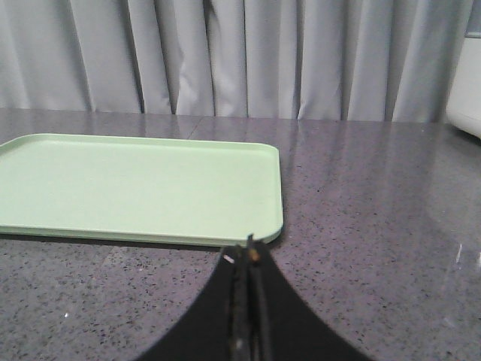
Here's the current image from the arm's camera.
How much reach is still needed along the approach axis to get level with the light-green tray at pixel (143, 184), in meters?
Around 0.287 meters to go.
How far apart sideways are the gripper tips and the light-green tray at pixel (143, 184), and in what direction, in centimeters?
That's 11.2 centimeters to the left.
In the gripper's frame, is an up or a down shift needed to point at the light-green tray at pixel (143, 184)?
Shift down.
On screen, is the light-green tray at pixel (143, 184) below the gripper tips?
No.
